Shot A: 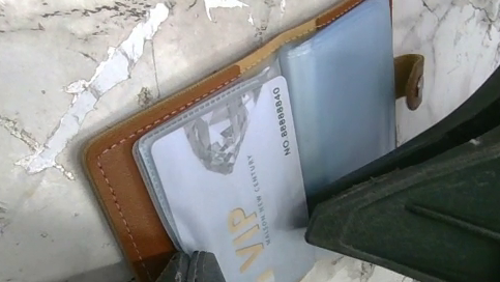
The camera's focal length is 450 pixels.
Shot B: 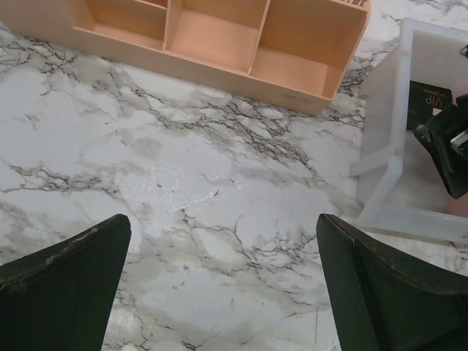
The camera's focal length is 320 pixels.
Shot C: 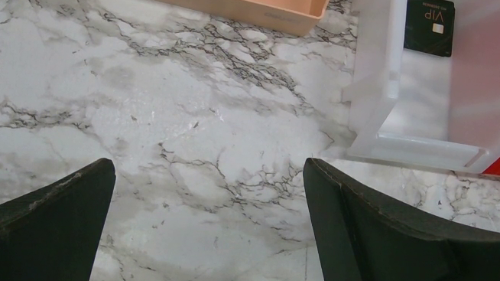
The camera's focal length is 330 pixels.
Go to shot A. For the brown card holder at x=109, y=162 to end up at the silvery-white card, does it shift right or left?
right
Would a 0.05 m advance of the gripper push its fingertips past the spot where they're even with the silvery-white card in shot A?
yes
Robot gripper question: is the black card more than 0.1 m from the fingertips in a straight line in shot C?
yes
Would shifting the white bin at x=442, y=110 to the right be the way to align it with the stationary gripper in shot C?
no
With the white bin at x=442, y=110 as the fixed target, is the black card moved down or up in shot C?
down
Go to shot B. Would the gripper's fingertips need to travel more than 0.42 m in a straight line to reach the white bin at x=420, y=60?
no
